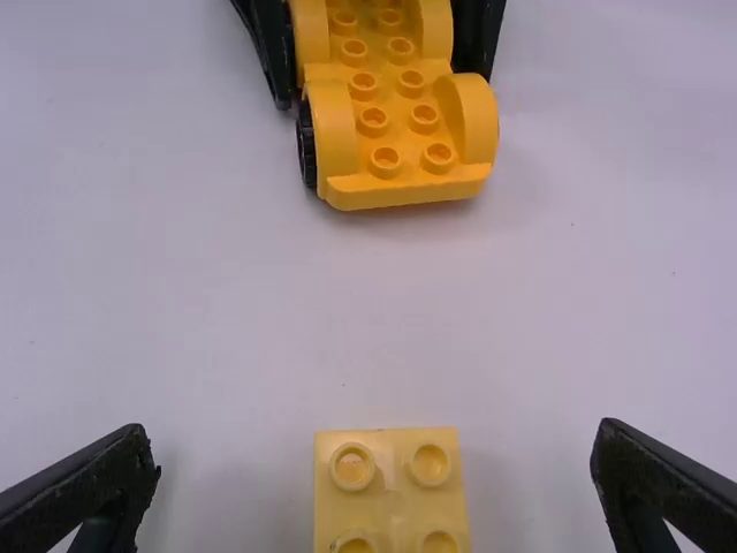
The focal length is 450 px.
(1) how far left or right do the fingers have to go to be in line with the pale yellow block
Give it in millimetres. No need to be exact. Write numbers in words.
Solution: four millimetres to the right
